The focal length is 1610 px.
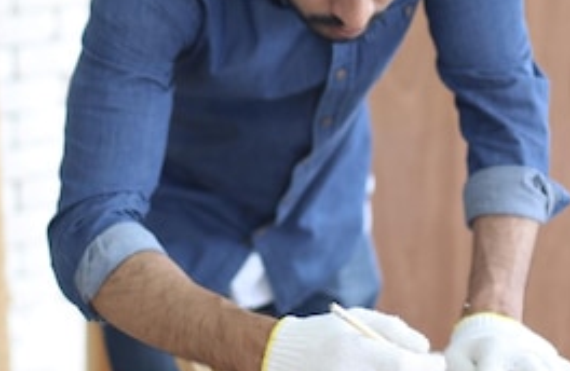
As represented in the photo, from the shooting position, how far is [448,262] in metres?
3.16

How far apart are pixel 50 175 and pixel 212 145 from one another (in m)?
1.93

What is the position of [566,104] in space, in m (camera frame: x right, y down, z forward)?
(0.55, -0.16, 3.12)

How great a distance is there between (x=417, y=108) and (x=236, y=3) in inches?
39.8

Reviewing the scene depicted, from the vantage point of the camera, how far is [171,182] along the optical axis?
98.4 inches

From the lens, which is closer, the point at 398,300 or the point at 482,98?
the point at 482,98

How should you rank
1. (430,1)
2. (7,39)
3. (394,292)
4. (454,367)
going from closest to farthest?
(454,367) < (430,1) < (394,292) < (7,39)

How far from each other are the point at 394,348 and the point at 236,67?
67 cm

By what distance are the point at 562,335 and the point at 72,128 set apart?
57.0 inches

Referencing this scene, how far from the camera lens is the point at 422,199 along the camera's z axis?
3.14 meters

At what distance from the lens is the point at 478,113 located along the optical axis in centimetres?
228

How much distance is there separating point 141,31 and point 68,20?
2225mm

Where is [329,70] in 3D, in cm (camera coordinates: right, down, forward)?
(6, -16, 228)

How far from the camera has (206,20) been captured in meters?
2.14

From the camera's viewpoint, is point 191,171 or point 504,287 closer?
point 504,287

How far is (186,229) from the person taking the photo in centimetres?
248

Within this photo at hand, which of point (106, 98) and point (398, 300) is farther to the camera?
point (398, 300)

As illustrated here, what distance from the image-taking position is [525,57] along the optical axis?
7.54 feet

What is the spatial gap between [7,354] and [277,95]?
1.11 m

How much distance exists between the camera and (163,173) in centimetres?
250

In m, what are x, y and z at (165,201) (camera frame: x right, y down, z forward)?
(-0.19, 0.02, 2.50)

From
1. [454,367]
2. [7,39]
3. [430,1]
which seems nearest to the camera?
[454,367]

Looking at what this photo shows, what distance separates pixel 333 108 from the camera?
7.71ft
